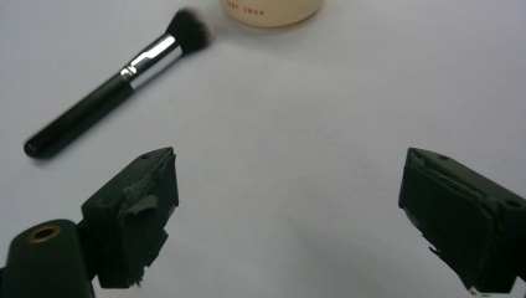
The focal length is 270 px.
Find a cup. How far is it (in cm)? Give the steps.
Location: (271, 13)
Edge pixels: (227, 14), (313, 14)
Span in the image = 313 - 227 = 86 px
Real span ≈ 7.5 cm
Distance = focal length × real span / span in the image = 270 × 7.5 / 86 = 23.5 cm
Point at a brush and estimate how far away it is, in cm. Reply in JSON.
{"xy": [114, 85], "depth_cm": 19.7}
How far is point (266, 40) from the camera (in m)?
0.23
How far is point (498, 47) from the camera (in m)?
0.21
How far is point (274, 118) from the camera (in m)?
0.19
